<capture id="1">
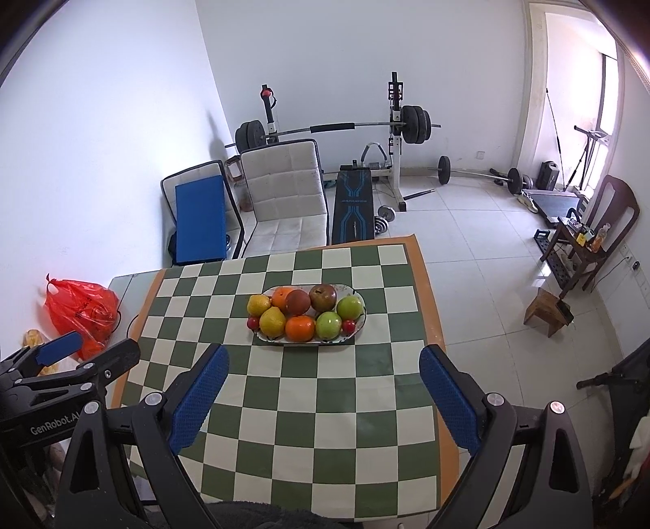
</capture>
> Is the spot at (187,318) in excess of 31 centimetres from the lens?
yes
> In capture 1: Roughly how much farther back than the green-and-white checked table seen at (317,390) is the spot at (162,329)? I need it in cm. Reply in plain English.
I'd say 13.9 centimetres.
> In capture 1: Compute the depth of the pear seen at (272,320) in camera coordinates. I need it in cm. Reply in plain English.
51.8 centimetres.
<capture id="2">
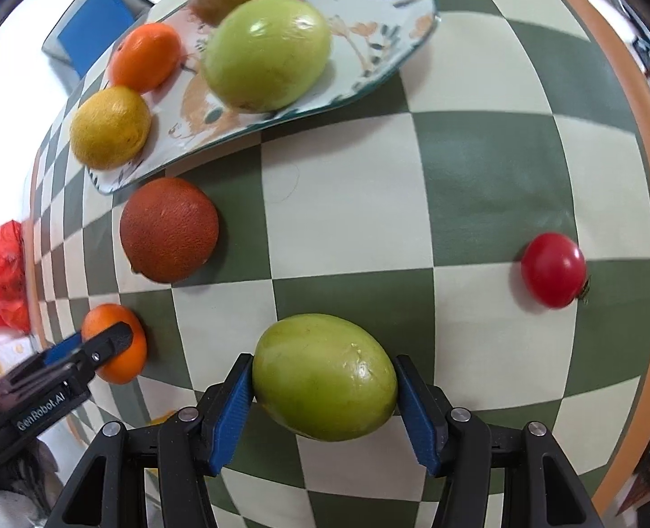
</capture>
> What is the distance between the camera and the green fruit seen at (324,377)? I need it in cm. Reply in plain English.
The camera is 8.2 centimetres from the green fruit seen at (324,377).
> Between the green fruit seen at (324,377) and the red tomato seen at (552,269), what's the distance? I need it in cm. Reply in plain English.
Close to 9.6 centimetres.
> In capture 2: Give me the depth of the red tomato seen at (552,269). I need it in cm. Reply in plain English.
Its depth is about 8.2 centimetres.
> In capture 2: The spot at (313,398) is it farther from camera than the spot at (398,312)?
no
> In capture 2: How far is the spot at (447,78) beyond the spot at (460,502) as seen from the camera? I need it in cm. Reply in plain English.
It's 7.1 centimetres farther away.
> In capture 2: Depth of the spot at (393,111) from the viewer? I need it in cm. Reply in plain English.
Around 11.6 centimetres.
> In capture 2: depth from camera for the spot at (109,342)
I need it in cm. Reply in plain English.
It's about 13.0 centimetres away.
